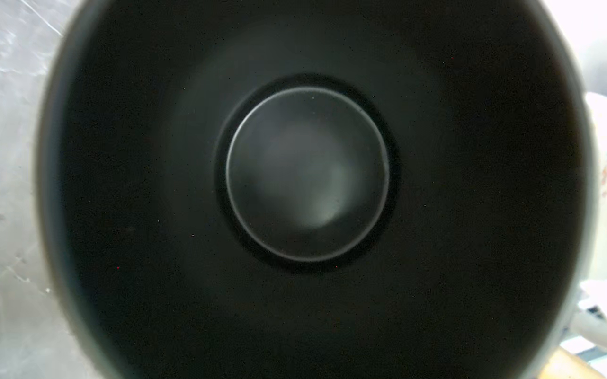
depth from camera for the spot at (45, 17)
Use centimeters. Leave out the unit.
25.6
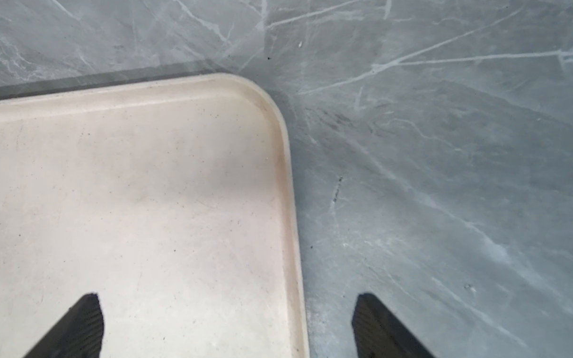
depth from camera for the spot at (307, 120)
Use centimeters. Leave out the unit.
17.4
